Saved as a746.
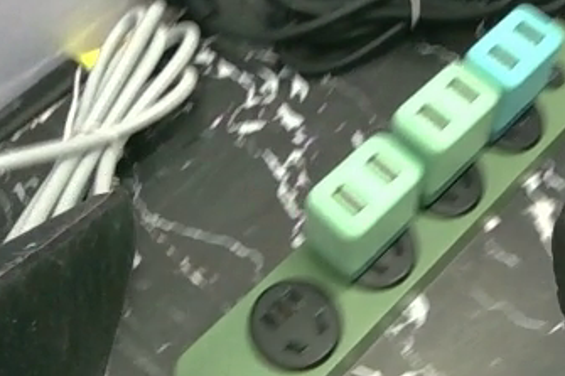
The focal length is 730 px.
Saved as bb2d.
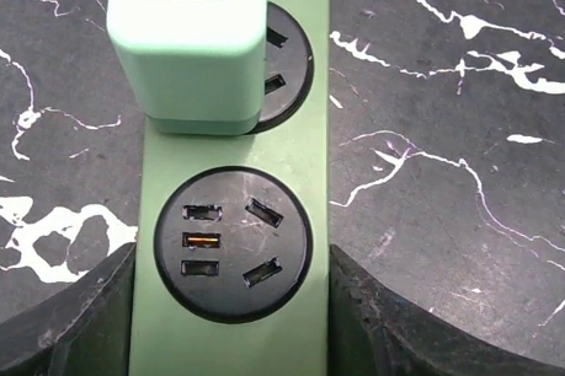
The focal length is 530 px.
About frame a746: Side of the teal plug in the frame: right.
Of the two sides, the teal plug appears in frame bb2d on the left.
